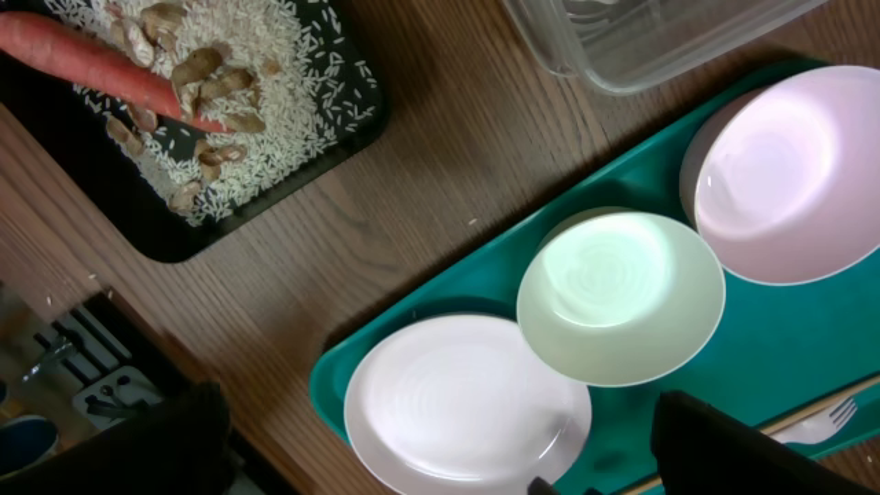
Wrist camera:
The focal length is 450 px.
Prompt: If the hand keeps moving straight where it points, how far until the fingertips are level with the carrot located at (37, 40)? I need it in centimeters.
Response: 20.1cm

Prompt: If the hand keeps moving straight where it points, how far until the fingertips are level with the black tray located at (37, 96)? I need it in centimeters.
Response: 21.4cm

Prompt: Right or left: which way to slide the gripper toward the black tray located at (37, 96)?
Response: Left

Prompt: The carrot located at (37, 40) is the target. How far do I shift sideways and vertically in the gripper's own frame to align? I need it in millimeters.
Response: 225mm left and 68mm up

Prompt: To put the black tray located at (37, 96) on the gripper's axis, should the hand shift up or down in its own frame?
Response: Up

